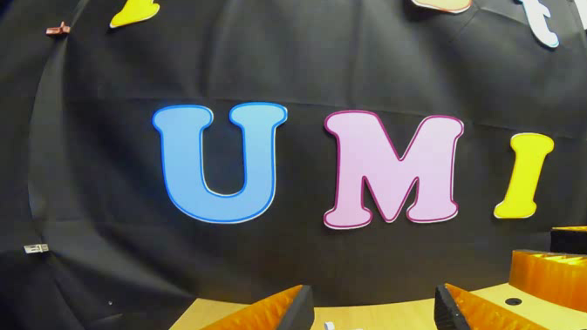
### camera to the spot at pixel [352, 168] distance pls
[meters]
0.657 m

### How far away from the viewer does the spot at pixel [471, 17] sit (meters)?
0.592 m

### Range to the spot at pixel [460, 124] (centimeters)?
63.2 cm

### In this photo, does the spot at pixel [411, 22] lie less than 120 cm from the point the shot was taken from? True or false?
true

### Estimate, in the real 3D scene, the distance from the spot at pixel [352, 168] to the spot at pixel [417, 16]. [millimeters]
516 mm

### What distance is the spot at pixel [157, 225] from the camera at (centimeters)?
69.4 cm

